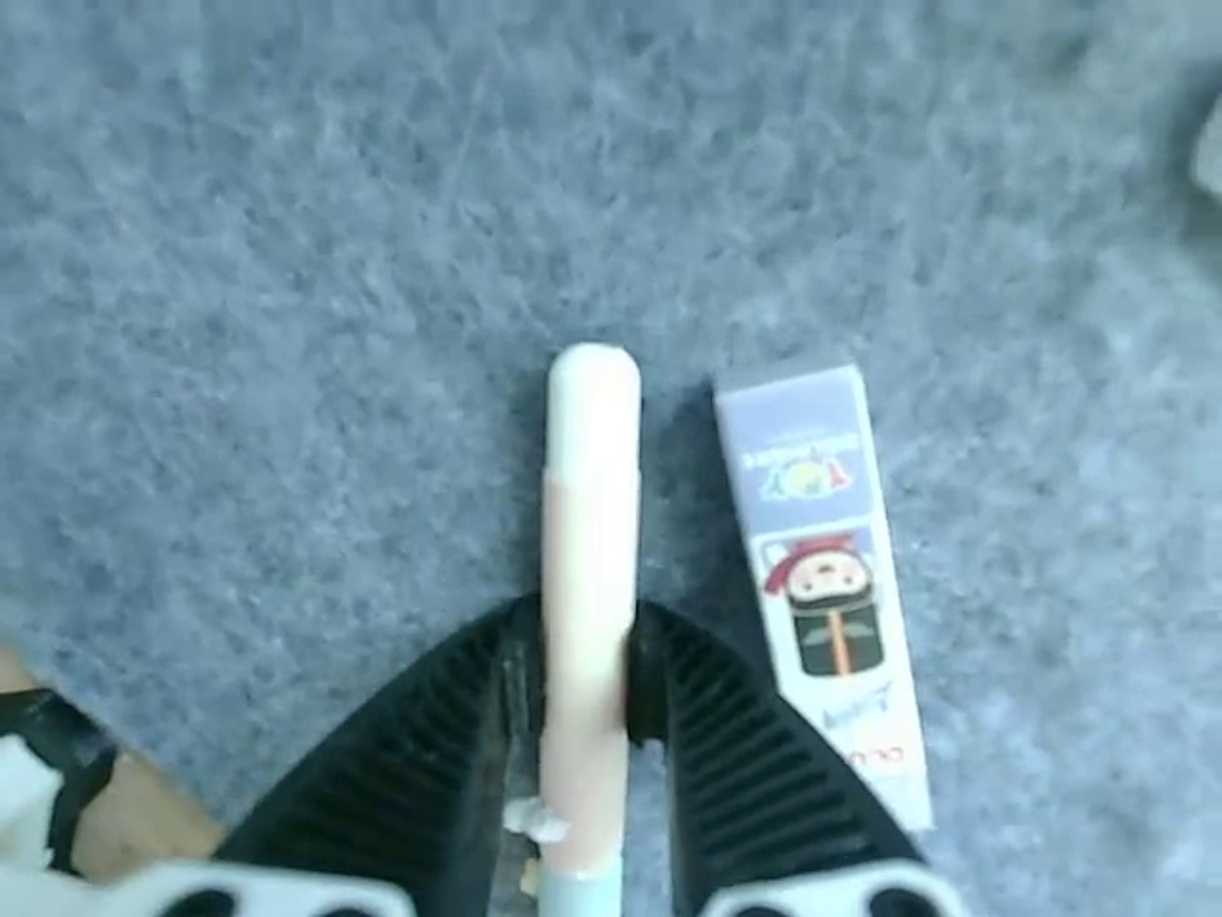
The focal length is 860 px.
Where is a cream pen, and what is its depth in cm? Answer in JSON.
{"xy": [592, 478], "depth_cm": 10.7}
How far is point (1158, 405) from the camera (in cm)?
10.8
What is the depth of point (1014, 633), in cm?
11.7
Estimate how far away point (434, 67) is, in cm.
10.2
